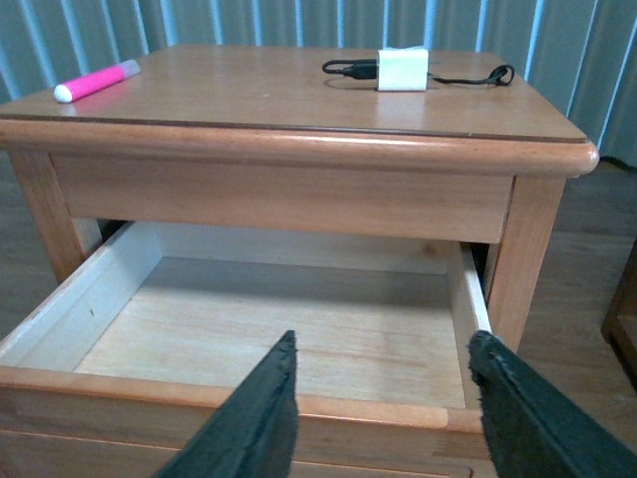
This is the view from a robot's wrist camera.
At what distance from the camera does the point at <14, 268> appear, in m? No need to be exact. In camera coordinates, the point at <14, 268> has a depth of 1.15m.
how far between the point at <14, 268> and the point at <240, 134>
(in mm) Going straight from the point at <14, 268> to the point at <240, 134> covers 1063mm.
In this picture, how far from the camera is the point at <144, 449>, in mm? From where the picture was taken, the point at <144, 449> is about 279mm away.
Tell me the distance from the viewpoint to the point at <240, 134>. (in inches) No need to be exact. The point at <240, 134> sits 14in from the camera.
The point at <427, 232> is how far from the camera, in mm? The range from the camera to the point at <427, 232> is 381mm.
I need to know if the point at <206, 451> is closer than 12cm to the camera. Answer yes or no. Yes
